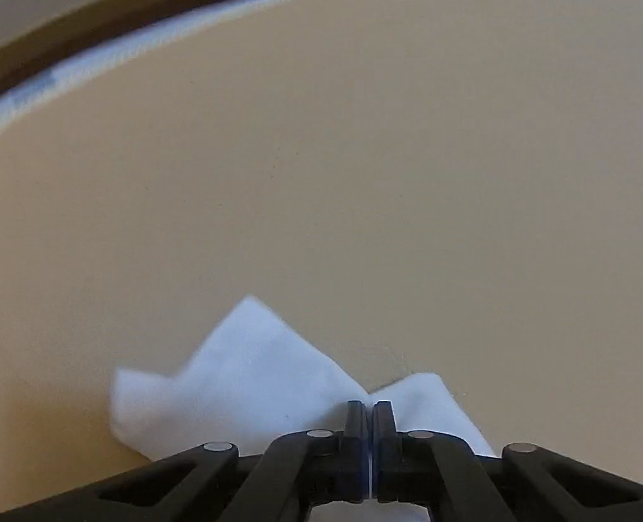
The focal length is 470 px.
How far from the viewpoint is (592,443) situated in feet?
0.78

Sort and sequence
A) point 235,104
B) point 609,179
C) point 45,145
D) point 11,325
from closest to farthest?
point 11,325 < point 45,145 < point 235,104 < point 609,179

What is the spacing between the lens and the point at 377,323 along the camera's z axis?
0.25 metres

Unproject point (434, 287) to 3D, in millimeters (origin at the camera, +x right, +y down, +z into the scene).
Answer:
(65, 15, 265)

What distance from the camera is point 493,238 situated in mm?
293

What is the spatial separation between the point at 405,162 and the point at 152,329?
0.629ft

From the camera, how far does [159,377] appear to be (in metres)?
0.21

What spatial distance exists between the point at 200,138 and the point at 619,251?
319 mm

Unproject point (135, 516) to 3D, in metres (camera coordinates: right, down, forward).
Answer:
(-0.032, 0.041, 0.065)

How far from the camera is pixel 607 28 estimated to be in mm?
553

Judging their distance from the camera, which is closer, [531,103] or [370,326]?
[370,326]

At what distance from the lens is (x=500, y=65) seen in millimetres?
401

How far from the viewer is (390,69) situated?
356 mm

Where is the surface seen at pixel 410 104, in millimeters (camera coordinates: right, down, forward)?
(65, -120, 339)

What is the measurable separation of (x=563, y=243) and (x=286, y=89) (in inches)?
8.90

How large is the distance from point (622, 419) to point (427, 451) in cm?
23.2

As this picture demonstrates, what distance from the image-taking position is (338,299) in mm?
250

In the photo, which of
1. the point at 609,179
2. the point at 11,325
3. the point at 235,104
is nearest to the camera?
the point at 11,325

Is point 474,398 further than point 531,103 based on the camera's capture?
No

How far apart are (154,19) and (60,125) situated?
1145 mm

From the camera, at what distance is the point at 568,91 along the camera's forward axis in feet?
1.35

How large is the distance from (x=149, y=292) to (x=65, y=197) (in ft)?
0.28
